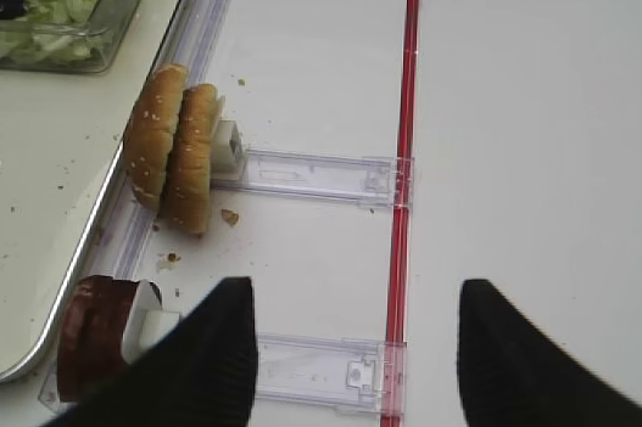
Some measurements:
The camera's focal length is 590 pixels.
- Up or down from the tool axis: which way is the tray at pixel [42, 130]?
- Down.
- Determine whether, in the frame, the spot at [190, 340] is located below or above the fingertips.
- Below.
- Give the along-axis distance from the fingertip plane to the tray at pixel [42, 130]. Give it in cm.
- Approximately 28.7cm.
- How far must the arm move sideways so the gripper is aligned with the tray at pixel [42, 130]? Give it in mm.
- Left 215mm.
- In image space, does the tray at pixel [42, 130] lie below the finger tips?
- No.
